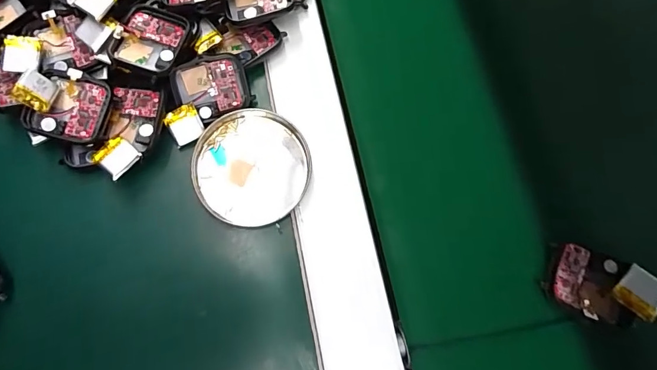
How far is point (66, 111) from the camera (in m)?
0.22
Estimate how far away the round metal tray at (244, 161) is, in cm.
23.7
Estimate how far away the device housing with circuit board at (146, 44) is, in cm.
23.2
